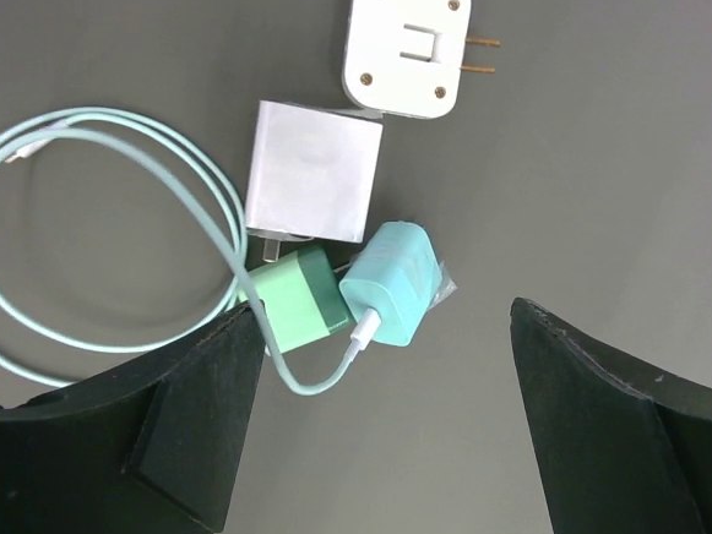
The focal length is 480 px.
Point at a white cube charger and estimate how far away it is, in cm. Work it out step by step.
Location: (314, 172)
Edges: (303, 239), (322, 110)
Size in the image = √((322 − 303)² + (239 − 110)²) = 130 px
Physical size ≈ 5.7 cm
Distance from the camera = focal length × physical size ÷ size in the image = 480 × 5.7 ÷ 130 = 21.0 cm
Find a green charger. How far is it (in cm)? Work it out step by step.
Location: (300, 301)
Edges: (285, 255), (318, 338)
Size in the image = √((318 − 285)² + (338 − 255)²) = 89 px
Physical size ≈ 4.3 cm
Distance from the camera = focal length × physical size ÷ size in the image = 480 × 4.3 ÷ 89 = 23.2 cm
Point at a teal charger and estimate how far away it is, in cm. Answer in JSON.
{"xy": [393, 282], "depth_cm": 21.1}
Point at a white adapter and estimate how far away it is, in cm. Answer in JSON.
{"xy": [407, 38], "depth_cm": 21.8}
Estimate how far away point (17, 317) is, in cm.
22.5
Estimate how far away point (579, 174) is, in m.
0.27
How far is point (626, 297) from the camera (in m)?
0.29
